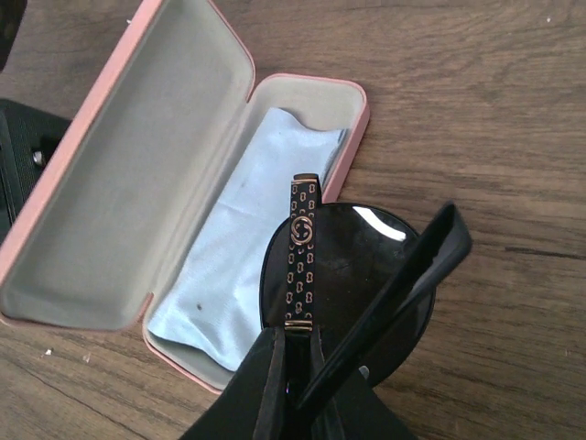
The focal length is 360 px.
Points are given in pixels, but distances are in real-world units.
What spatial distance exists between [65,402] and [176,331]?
0.303 ft

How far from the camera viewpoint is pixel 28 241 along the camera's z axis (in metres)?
0.132

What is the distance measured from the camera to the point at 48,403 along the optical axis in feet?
0.679

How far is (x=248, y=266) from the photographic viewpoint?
0.176 metres

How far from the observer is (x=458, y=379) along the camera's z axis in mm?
137

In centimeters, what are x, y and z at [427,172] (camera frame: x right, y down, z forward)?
(6.4, -2.2, 16.9)

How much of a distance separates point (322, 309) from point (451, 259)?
0.046m

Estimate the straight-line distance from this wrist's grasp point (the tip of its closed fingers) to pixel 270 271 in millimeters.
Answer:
32

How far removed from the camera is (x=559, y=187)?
14.6 centimetres

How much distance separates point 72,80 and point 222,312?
27.9 cm

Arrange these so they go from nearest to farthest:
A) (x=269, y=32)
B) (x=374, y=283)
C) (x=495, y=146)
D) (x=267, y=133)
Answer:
(x=374, y=283), (x=495, y=146), (x=267, y=133), (x=269, y=32)

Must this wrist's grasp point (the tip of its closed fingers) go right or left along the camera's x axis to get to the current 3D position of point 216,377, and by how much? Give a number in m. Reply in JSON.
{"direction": "left", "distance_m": 0.038}

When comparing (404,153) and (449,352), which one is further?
(404,153)

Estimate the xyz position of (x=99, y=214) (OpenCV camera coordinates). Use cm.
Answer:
(-8.4, -0.3, 15.5)

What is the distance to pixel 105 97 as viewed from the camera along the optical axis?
14.4cm

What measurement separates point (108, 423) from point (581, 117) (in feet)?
0.890

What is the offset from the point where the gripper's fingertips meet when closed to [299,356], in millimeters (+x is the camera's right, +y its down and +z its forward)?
(1, 1, -1)

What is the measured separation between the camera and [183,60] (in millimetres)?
171

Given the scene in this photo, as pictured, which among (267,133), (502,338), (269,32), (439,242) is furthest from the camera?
(269,32)

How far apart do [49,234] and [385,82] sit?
0.176 meters

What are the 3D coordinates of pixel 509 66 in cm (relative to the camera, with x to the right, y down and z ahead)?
(10.6, -7.4, 17.1)

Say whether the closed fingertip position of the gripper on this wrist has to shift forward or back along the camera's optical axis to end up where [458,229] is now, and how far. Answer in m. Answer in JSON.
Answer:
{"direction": "back", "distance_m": 0.019}

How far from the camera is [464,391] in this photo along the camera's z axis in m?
0.135

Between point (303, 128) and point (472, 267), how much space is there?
106mm

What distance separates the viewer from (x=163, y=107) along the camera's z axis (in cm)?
17.0

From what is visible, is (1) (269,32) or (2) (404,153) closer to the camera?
(2) (404,153)

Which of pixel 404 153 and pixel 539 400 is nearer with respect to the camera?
pixel 539 400
